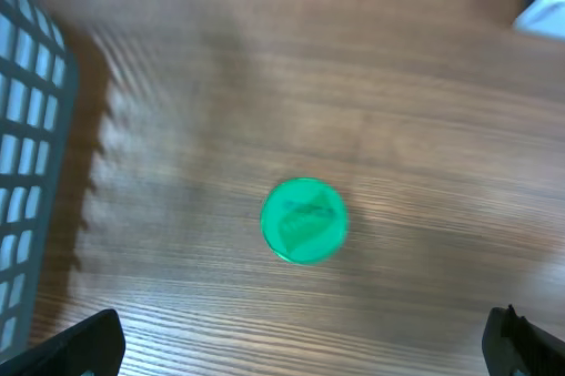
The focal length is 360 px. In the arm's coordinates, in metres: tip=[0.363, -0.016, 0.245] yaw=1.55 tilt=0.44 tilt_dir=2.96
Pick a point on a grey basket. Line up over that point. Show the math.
Grey basket: pixel (11, 61)
Spot straight below the gripper: (285, 239)
Gap right in the image ≈ -0.176 m
Gap up in the image ≈ 0.117 m
Image right, in the arm's axes = (cos(yaw), sin(yaw)) = (cos(1.55), sin(1.55)) = (0.021, 1.000)
Image up, in the arm's axes = (-sin(yaw), cos(yaw)) = (-1.000, 0.021)
Move = gap right × image right + gap up × image up = -0.176 × (0.021, 1.000) + 0.117 × (-1.000, 0.021) = (-0.121, -0.174) m
New position = tip + move = (0.363, -0.016) + (-0.121, -0.174) = (0.242, -0.190) m
Length of the move = √((-0.121)² + (-0.174)²) = 0.212 m
Lined up already (within 0.02 m)? 0.212 ≥ 0.02, so no
